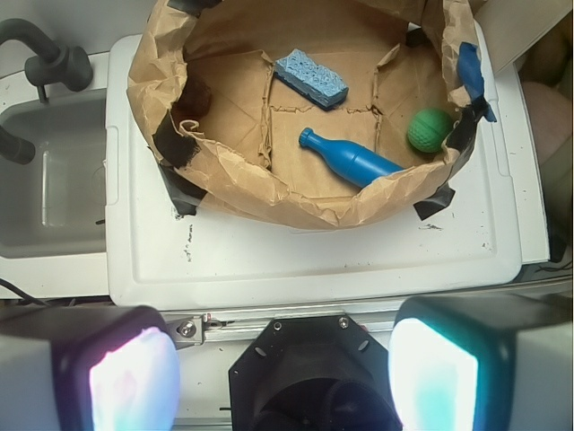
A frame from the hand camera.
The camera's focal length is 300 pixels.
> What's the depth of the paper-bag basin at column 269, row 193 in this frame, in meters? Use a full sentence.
Relative to the camera, the paper-bag basin at column 269, row 193 sits at a depth of 0.167 meters.
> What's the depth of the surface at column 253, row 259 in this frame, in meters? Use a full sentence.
Relative to the camera, the surface at column 253, row 259 sits at a depth of 0.285 meters.
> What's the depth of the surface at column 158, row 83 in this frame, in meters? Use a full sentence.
Relative to the camera, the surface at column 158, row 83 sits at a depth of 0.192 meters.
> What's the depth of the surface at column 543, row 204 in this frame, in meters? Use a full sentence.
Relative to the camera, the surface at column 543, row 204 sits at a depth of 0.279 meters.
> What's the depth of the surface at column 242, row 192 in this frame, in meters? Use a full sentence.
Relative to the camera, the surface at column 242, row 192 sits at a depth of 0.172 meters.
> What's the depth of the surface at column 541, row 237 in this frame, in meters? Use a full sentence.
Relative to the camera, the surface at column 541, row 237 sits at a depth of 0.274 meters.
